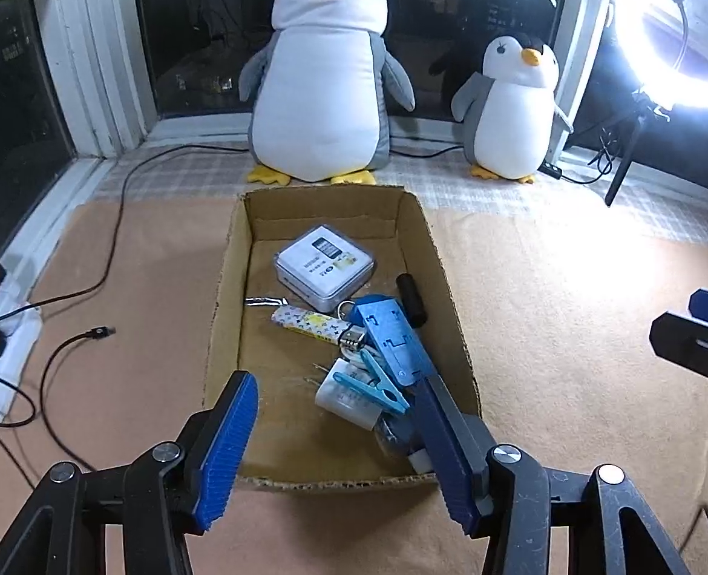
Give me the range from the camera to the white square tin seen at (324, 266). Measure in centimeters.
approximately 32.9 centimeters
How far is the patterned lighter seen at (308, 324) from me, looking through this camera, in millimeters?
approximately 301 millimeters
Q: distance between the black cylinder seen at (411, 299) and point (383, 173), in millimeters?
approximately 238 millimeters
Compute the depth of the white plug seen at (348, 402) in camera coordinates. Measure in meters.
approximately 0.252 meters
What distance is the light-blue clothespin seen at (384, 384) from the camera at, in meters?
approximately 0.249 meters
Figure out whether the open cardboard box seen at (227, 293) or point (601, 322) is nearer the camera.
the open cardboard box seen at (227, 293)
